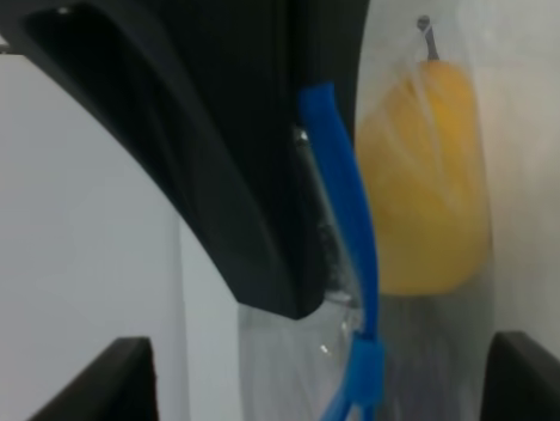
Seen from the camera, the yellow fruit at (428, 193) lies at a depth of 234 millimetres.
From where the picture was taken, the point at (74, 296) is about 517 millimetres away.
From the lens, the blue zipper strip at (345, 218) is about 118 millimetres away.
Relative to the camera, the point at (200, 196) sits at a depth of 128 millimetres.
